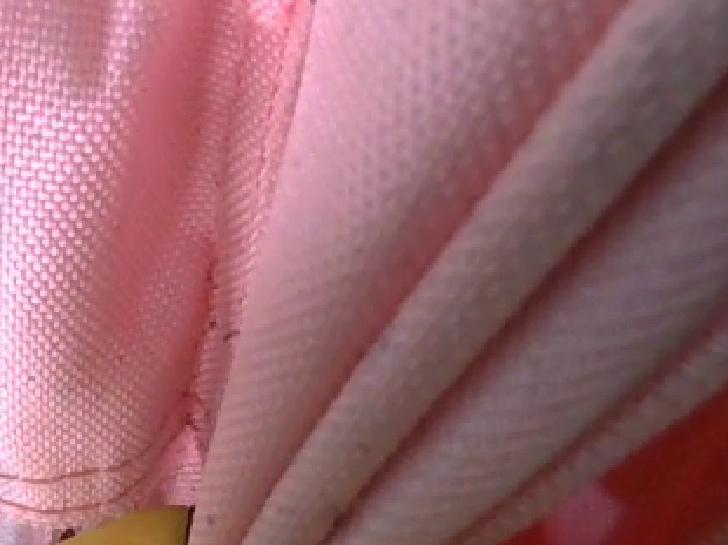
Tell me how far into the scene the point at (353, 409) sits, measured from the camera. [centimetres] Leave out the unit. 5.4
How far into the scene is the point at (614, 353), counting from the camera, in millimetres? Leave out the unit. 50
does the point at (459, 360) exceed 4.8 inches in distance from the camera No.
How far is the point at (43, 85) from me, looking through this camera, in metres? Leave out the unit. 0.076
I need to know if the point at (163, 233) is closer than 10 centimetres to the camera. Yes.
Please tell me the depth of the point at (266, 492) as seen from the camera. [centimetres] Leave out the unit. 5.9
